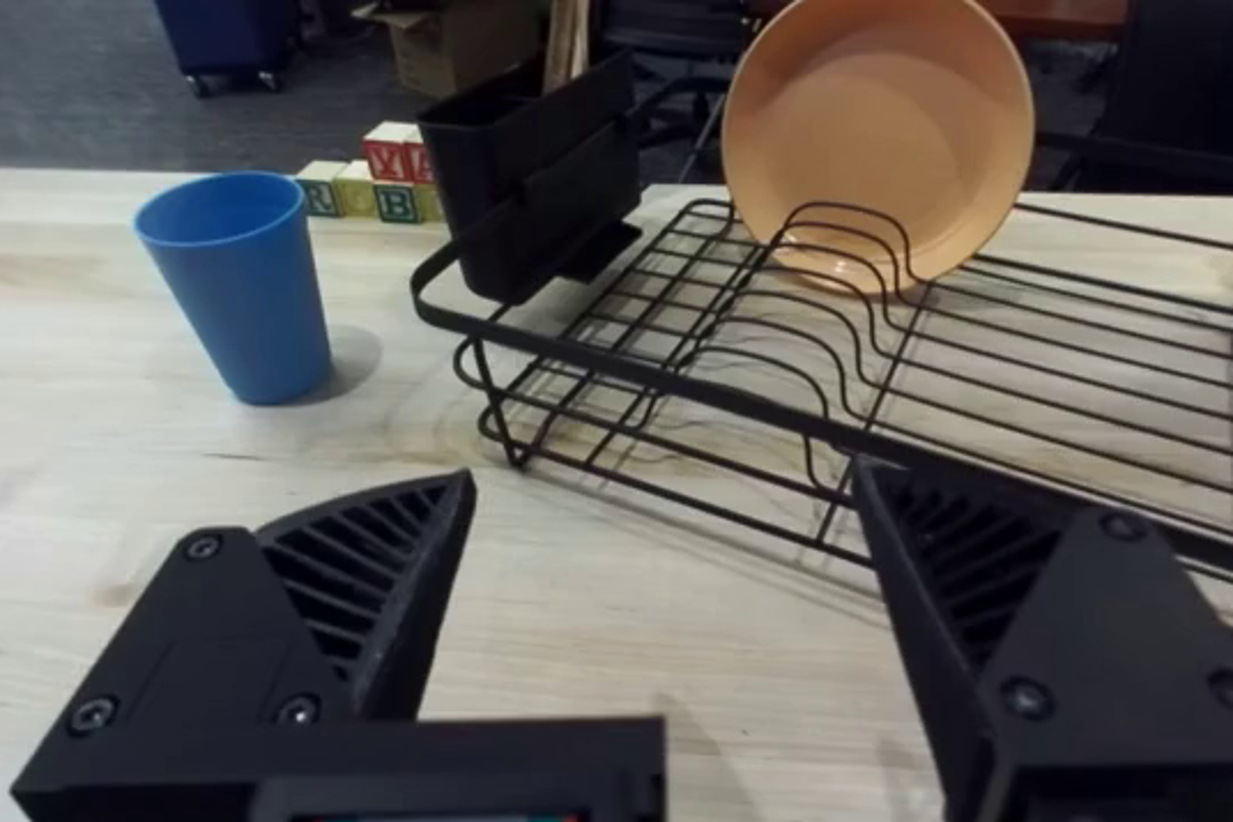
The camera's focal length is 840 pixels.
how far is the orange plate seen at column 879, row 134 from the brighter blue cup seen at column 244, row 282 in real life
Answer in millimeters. 357 millimeters
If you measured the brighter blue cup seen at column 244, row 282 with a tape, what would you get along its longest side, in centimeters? 12.1 centimeters
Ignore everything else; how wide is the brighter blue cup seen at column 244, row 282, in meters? 0.067 meters
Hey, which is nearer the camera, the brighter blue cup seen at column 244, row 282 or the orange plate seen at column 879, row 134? The brighter blue cup
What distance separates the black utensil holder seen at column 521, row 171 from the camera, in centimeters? 42.1 centimeters
